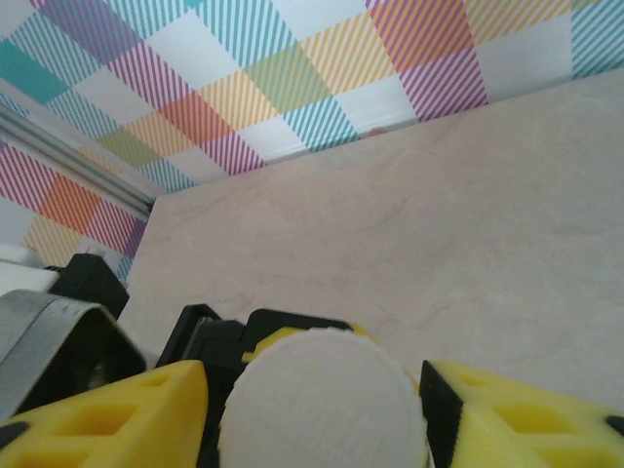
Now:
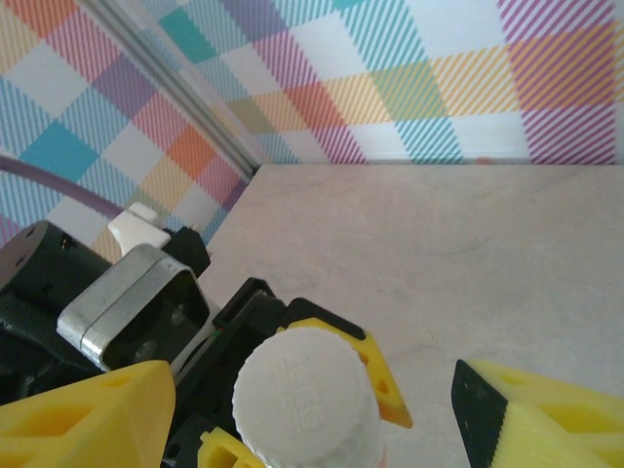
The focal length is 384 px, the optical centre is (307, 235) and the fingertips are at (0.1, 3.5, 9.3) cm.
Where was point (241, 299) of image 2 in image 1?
[182, 336]
